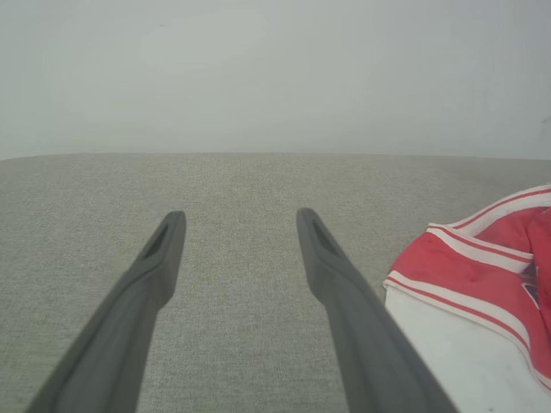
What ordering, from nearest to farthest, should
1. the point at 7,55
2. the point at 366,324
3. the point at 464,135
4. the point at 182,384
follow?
the point at 366,324 < the point at 182,384 < the point at 7,55 < the point at 464,135

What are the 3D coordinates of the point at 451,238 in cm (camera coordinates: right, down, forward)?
(15.8, 2.9, 26.5)

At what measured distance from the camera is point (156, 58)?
482mm

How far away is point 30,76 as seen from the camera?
467 millimetres

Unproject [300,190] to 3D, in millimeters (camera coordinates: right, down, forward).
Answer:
(29, -19, 339)

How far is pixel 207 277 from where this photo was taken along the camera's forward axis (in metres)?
0.23

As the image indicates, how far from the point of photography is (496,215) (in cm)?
26.5

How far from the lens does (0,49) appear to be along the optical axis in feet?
1.42

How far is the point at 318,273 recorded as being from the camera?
8.4cm

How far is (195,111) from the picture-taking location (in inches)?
21.53

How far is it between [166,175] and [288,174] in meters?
0.16

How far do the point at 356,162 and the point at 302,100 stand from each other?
21.2cm

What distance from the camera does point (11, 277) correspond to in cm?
21.1

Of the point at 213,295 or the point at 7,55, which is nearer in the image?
the point at 213,295

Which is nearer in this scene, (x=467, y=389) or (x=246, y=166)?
(x=467, y=389)

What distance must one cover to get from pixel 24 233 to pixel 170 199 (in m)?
0.14

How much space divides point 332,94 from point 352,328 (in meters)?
0.56

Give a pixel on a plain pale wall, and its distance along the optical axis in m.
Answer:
(256, 74), 0.522 m
